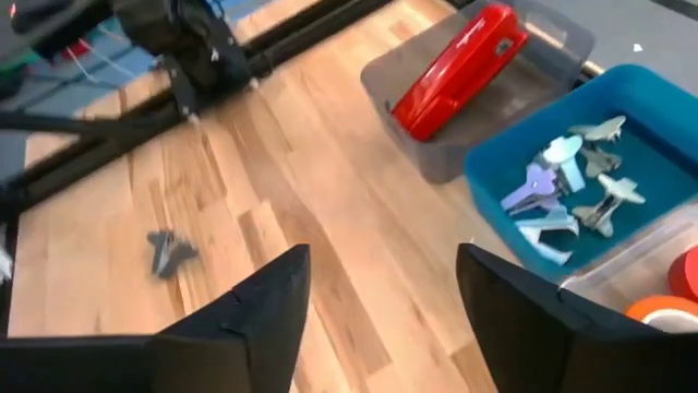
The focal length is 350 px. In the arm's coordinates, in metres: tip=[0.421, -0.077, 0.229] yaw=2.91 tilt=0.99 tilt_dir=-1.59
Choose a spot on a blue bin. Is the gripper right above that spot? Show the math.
Blue bin: at (654, 93)
Going straight down, the gripper lands at: (453, 366)
Offset right in the picture ≈ 0.210 m
Offset up in the picture ≈ 0.203 m
Picture right, in the arm's axes = (cos(yaw), sin(yaw)) = (cos(2.91), sin(2.91)) = (-0.973, 0.230)
Picture up, in the arm's axes = (-sin(yaw), cos(yaw)) = (-0.230, -0.973)
Move = offset right × picture right + offset up × picture up = 0.210 × (-0.973, 0.230) + 0.203 × (-0.230, -0.973) = (-0.251, -0.149) m
New position = tip + move = (0.421, -0.077) + (-0.251, -0.149) = (0.170, -0.226) m
Distance to move = √((-0.251)² + (-0.149)²) = 0.292 m
Lined up (within 0.02 m)? 0.292 ≥ 0.02, so no
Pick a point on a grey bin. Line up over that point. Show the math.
Grey bin: at (551, 27)
Going straight down, the gripper lands at: (453, 366)
Offset right in the picture ≈ 0.151 m
Offset up in the picture ≈ 0.300 m
Picture right, in the arm's axes = (cos(yaw), sin(yaw)) = (cos(2.91), sin(2.91)) = (-0.973, 0.230)
Picture up, in the arm's axes = (-sin(yaw), cos(yaw)) = (-0.230, -0.973)
Move = offset right × picture right + offset up × picture up = 0.151 × (-0.973, 0.230) + 0.300 × (-0.230, -0.973) = (-0.216, -0.257) m
New position = tip + move = (0.421, -0.077) + (-0.216, -0.257) = (0.205, -0.334) m
Distance to move = √((-0.216)² + (-0.257)²) = 0.336 m
Lined up already (within 0.02 m)? 0.336 ≥ 0.02, so no
